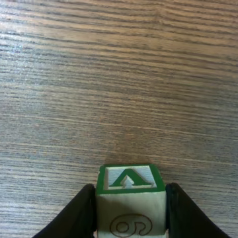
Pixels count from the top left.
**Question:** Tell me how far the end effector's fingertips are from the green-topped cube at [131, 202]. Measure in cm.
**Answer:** 0.9 centimetres

